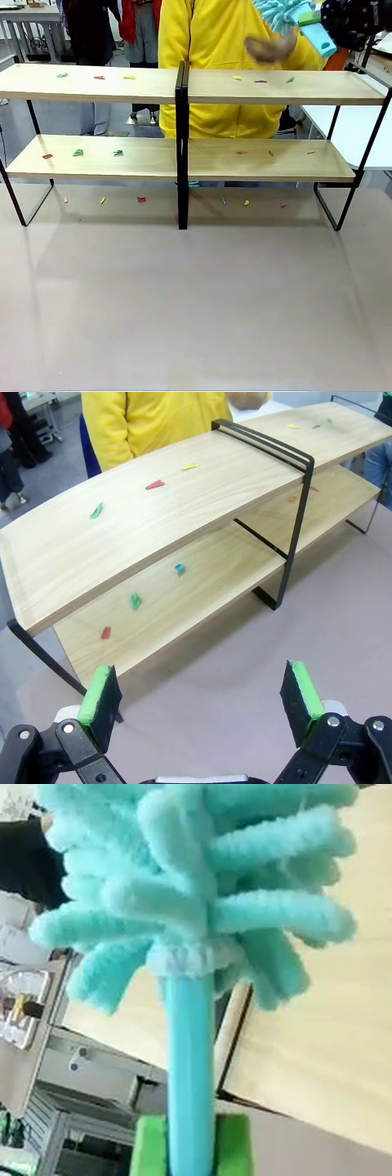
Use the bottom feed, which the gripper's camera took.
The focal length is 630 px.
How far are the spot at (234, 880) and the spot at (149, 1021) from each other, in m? 0.416
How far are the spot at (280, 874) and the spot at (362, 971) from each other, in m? 0.208
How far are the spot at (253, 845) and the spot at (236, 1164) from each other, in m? 0.063
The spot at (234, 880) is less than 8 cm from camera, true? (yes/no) no
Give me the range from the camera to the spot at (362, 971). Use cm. 31.2
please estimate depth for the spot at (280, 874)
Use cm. 11.7
